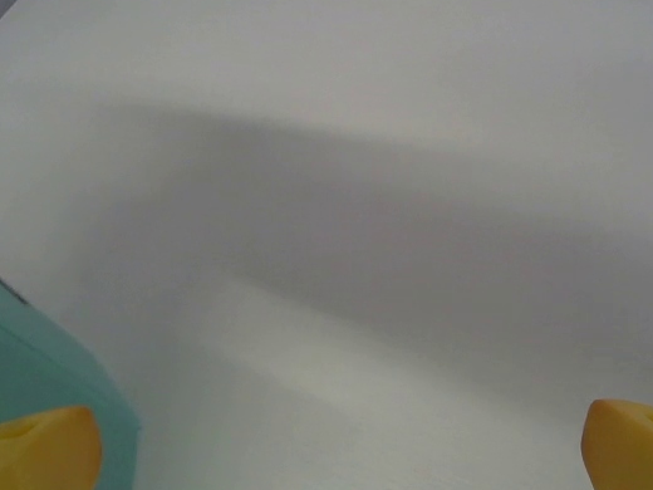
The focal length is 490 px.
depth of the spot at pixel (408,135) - 31.6 cm.
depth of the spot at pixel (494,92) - 31.0 cm.
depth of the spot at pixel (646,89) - 27.5 cm.
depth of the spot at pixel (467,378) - 23.3 cm.
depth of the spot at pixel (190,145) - 38.2 cm.
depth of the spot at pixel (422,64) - 34.2 cm.
